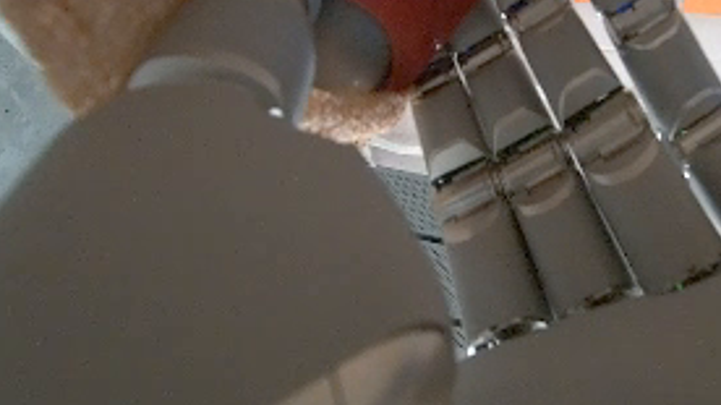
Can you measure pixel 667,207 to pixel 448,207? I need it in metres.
0.045 m
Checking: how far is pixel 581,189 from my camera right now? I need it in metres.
0.107 m
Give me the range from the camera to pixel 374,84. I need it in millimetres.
130 mm
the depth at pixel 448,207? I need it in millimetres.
122 mm
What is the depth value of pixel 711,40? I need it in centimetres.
45.9 cm
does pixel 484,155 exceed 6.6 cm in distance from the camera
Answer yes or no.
Yes
